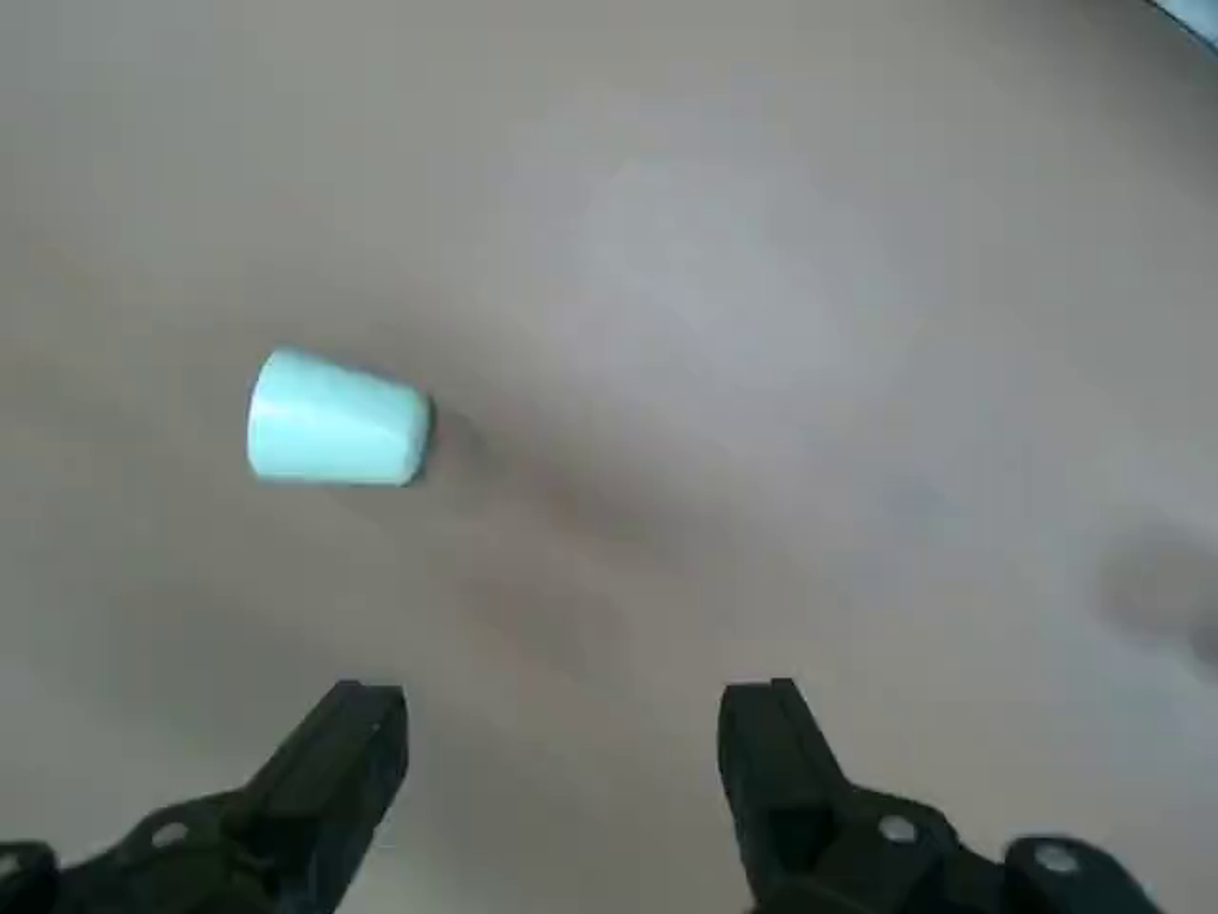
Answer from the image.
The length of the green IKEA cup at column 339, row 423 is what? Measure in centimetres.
9.8
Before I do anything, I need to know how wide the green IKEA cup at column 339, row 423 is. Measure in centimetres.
6.8
